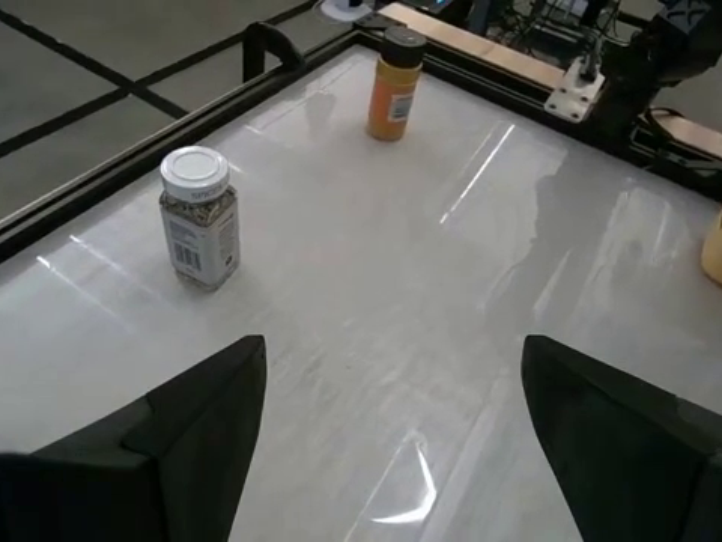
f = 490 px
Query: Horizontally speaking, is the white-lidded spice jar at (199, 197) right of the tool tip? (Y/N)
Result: N
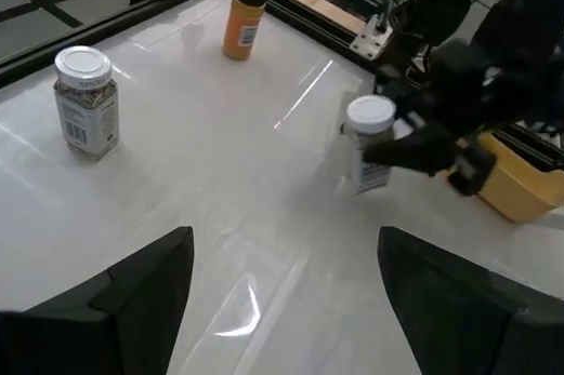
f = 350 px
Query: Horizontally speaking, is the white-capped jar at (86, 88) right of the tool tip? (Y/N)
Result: N
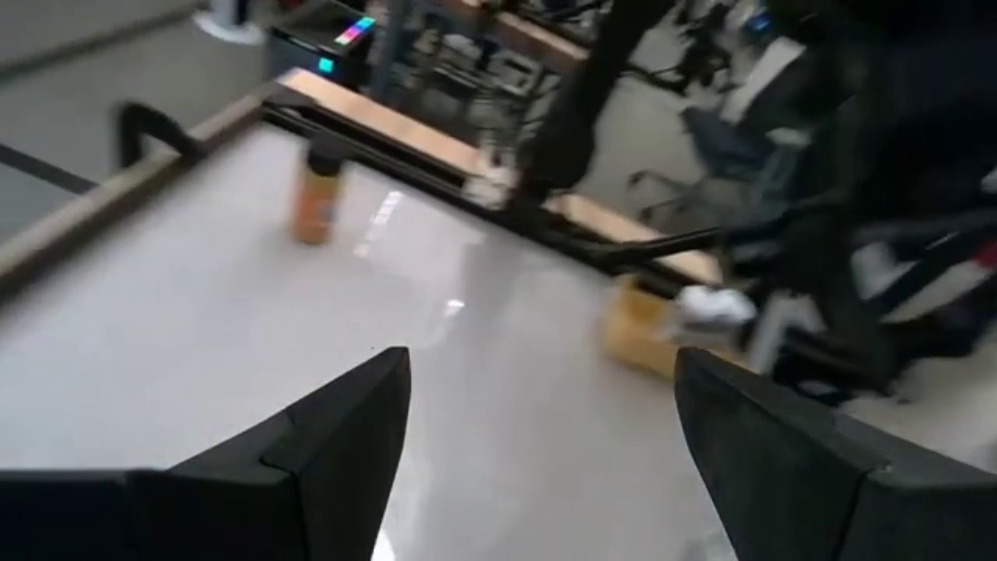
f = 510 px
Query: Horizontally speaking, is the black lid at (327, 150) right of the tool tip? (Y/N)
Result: N
